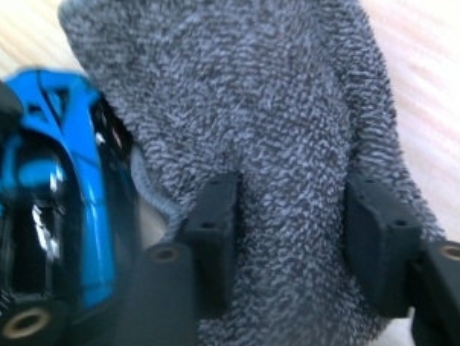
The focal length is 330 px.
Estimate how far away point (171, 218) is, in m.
0.095
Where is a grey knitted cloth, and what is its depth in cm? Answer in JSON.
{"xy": [273, 112], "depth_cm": 9.7}
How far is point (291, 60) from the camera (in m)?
0.101
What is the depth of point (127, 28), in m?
0.104
